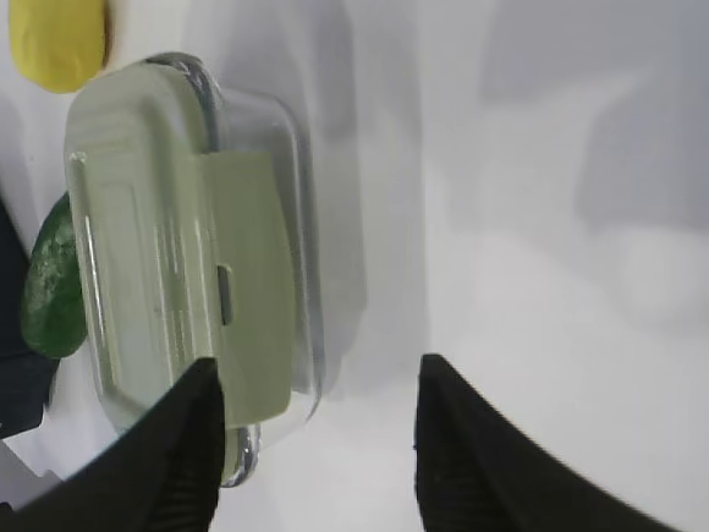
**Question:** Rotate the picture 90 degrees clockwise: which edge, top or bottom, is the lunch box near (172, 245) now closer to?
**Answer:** top

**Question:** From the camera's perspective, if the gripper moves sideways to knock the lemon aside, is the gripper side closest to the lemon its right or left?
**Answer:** left

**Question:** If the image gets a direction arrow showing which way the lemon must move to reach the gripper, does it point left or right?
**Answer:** right

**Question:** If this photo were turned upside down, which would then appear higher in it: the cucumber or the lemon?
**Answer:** the cucumber

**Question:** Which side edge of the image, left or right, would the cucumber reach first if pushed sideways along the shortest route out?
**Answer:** left

